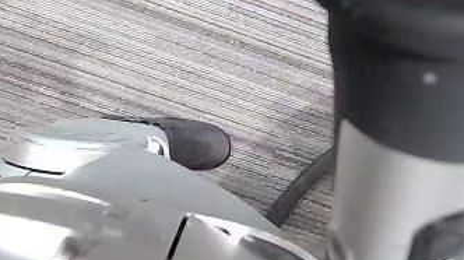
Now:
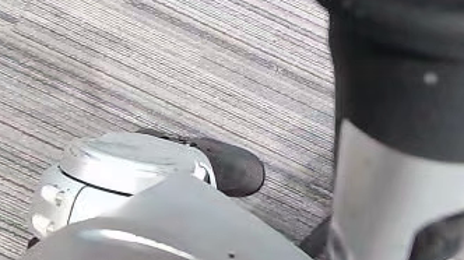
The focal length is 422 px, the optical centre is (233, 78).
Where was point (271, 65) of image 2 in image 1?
[228, 38]
